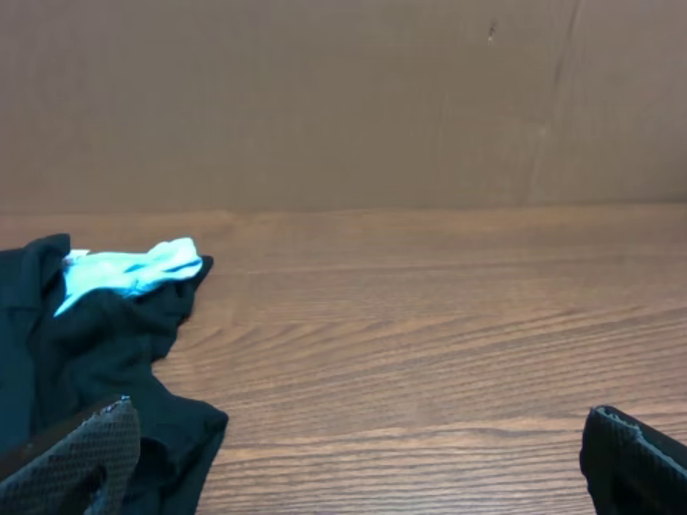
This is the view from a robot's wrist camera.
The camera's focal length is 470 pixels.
The distance separating the cloth at (10, 365) from the fingertips is 10 inches.
